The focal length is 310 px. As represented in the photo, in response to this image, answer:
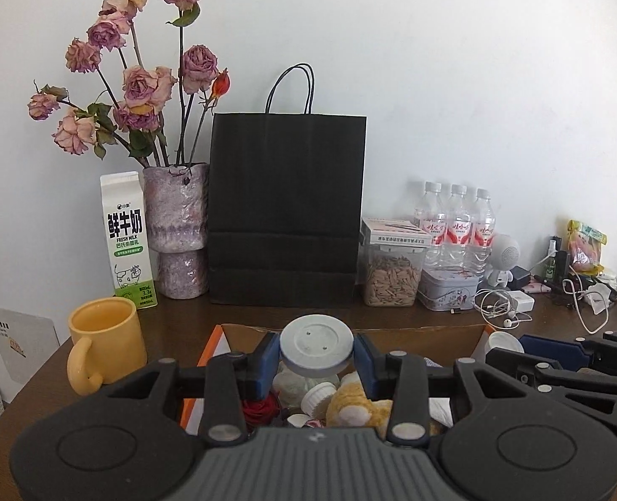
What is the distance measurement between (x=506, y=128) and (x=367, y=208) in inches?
15.38

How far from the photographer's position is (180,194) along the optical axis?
0.481m

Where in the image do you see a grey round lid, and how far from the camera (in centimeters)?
(316, 348), 14.3 centimeters

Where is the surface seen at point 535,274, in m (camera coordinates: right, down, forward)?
(0.593, 0.056, 0.663)

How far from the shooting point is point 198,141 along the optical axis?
1.807ft

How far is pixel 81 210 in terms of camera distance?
0.590 meters

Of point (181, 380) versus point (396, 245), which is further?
point (396, 245)

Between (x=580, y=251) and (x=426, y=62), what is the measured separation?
25.36 inches

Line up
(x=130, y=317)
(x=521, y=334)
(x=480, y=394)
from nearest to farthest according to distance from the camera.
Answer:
(x=480, y=394)
(x=130, y=317)
(x=521, y=334)

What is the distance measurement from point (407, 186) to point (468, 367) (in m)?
0.572

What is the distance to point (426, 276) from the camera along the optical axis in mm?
558

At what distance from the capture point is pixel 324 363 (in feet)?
0.443

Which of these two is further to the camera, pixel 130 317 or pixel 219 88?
pixel 219 88

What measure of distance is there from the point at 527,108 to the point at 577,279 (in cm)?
45.3

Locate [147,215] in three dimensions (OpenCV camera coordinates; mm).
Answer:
(-277, -62, 490)

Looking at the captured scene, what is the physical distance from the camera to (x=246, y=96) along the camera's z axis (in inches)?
21.62

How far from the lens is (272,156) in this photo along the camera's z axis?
1.606 ft

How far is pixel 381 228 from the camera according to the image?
47.6 centimetres
